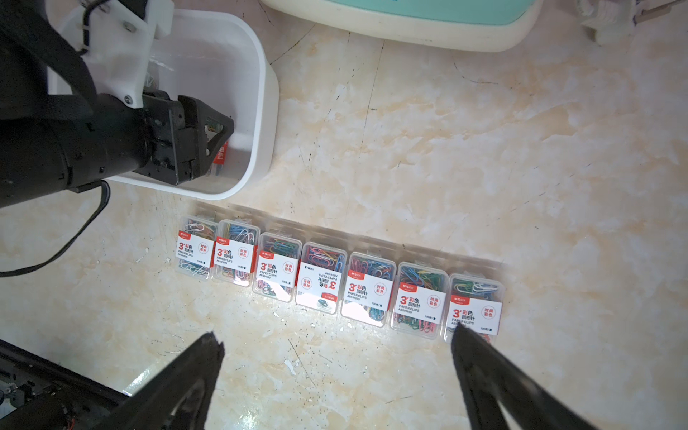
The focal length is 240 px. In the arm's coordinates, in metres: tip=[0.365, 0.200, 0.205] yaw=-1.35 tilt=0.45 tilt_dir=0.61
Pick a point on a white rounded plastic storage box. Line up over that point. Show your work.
White rounded plastic storage box: pixel (269, 111)
Where the gripper would land: (366, 246)
Offset right in the image ≈ -0.099 m
Offset up in the image ≈ 0.135 m
Image right, in the arm's axes = (cos(yaw), sin(yaw)) = (cos(-1.35), sin(-1.35)) = (0.219, -0.976)
Image up, in the arm's axes = (-sin(yaw), cos(yaw)) = (0.976, 0.219)
Move = offset right × image right + offset up × image up = -0.099 × (0.219, -0.976) + 0.135 × (0.976, 0.219) = (0.110, 0.126) m
Goal = tip + move = (0.365, 0.200) + (0.110, 0.126) = (0.475, 0.326) m
Length of the move = √(0.110² + 0.126²) = 0.167 m
Lined up to begin with (within 0.02 m)? 0.167 ≥ 0.02, so no
